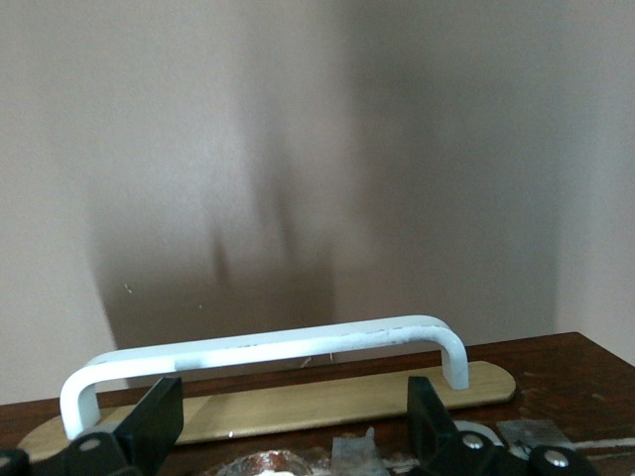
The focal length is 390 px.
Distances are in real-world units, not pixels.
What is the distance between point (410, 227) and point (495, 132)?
0.298ft

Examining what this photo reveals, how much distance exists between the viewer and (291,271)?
0.295 metres

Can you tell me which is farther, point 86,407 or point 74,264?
point 74,264

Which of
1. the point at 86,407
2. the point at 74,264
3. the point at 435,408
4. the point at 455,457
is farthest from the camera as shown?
the point at 74,264

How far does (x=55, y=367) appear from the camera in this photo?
0.307 meters

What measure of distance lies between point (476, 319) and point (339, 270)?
121mm

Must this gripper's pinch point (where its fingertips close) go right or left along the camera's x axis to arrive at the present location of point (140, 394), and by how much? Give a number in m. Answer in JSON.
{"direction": "left", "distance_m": 0.098}

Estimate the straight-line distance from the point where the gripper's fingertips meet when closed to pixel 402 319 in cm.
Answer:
5.6

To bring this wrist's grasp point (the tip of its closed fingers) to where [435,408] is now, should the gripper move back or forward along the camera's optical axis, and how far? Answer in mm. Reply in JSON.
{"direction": "back", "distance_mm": 41}

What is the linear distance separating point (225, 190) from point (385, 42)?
15.0 cm

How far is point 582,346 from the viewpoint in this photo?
0.223m

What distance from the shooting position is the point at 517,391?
0.620ft

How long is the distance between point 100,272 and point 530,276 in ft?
1.095

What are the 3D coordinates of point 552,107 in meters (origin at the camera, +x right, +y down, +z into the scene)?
(0.166, -0.096, 0.273)

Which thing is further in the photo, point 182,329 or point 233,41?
point 182,329

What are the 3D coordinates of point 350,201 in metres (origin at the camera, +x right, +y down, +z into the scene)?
(0.022, -0.030, 0.284)

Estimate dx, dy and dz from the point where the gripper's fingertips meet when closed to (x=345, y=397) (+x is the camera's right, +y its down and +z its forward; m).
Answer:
(0.022, 0.012, 0.020)

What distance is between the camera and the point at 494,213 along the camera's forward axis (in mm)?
291

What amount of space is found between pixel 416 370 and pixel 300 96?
190 mm

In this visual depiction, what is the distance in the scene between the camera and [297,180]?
0.912ft

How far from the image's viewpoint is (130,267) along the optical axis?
0.289m

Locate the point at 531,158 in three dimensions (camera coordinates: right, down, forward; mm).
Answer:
(155, -62, 281)

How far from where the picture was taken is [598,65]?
0.267 m

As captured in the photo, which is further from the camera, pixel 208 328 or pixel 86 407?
pixel 208 328

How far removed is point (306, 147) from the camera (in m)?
0.272

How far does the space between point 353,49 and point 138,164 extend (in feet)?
0.554

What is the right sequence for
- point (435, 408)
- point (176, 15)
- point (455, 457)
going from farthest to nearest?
point (176, 15) → point (435, 408) → point (455, 457)
